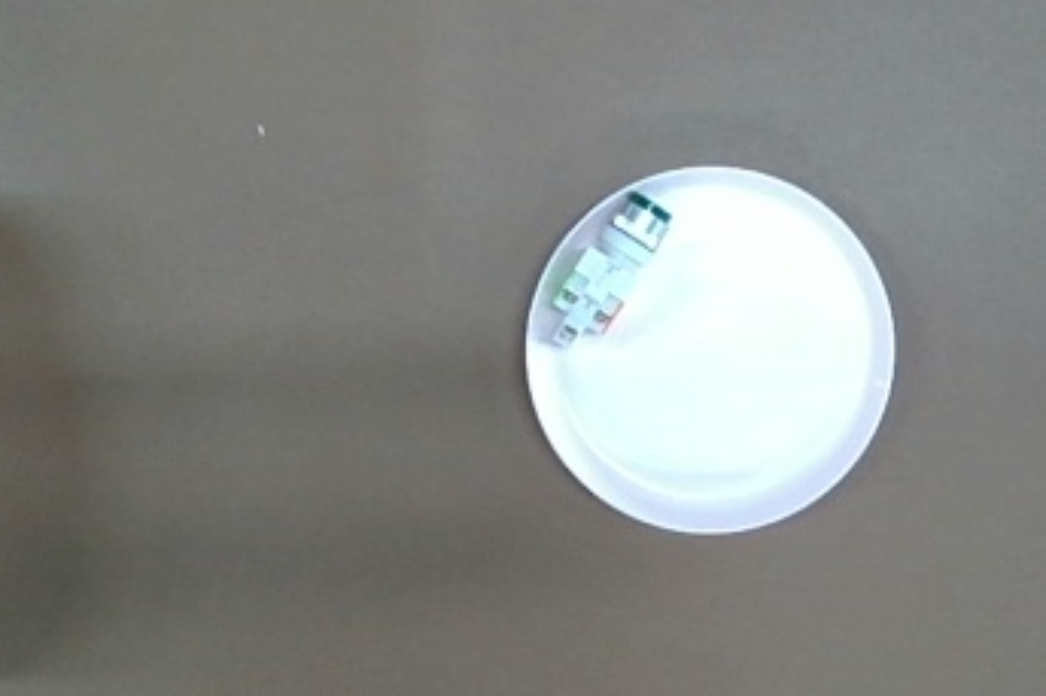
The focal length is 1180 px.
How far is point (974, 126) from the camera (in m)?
0.593
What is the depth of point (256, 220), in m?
0.600
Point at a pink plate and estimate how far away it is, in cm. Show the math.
Position in the image: (755, 396)
Opposite edges: (527, 351), (895, 351)
Span in the image = 895 − 527 = 368 px
True span ≈ 18.4 cm
Depth = focal length × true span ÷ span in the image = 1180 × 18.4 ÷ 368 = 59.0 cm
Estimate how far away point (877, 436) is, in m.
0.609
